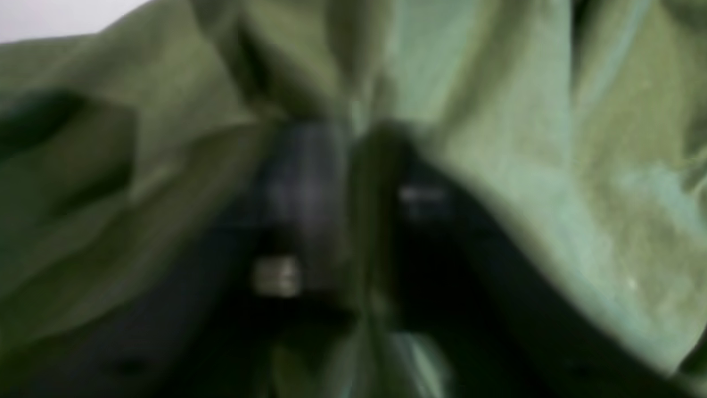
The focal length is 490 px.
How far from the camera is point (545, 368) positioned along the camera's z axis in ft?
0.181

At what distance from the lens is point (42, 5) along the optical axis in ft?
0.387

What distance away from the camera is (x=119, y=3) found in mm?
121

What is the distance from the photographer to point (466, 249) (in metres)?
0.076

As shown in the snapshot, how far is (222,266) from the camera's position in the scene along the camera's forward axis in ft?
0.243
